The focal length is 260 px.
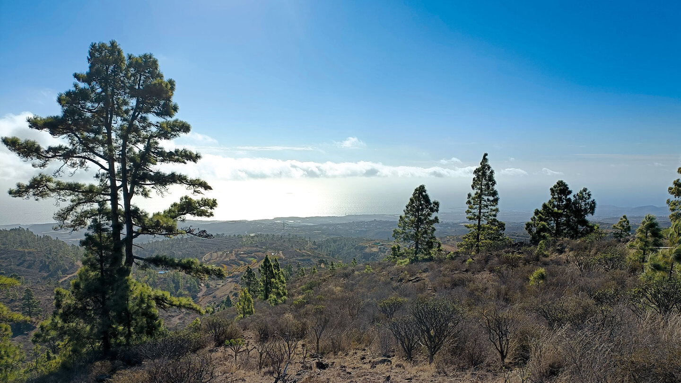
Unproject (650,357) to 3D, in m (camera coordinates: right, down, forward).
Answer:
(3.92, 2.10, 3.34)

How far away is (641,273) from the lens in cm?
823

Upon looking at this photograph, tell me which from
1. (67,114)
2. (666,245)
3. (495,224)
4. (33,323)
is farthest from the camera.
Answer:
(33,323)

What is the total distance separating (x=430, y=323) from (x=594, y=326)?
2718 millimetres

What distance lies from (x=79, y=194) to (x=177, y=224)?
283 cm

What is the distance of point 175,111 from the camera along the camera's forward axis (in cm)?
907

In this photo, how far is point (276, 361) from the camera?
6.34 m

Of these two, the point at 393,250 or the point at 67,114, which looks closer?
the point at 67,114

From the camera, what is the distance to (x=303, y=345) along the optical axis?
7301 millimetres

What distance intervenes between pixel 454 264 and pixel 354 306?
10.2 m

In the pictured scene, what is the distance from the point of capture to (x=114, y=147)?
828cm

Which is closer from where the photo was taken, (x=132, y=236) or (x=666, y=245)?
(x=132, y=236)

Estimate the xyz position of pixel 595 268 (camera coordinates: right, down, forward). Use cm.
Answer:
(950, 288, 985)

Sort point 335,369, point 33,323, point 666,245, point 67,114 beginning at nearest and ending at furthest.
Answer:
point 335,369
point 67,114
point 666,245
point 33,323

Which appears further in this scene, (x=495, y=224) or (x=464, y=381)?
(x=495, y=224)

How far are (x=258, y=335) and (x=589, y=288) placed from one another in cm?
1080

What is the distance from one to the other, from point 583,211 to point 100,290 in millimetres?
35555

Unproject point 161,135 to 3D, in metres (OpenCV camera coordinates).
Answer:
(-6.07, -1.89, 8.95)

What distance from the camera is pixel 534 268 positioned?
39.5 ft

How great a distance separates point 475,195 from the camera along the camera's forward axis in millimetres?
24391

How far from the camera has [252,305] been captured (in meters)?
20.8

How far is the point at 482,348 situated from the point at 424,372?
1.26 meters

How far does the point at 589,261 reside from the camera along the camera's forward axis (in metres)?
10.6
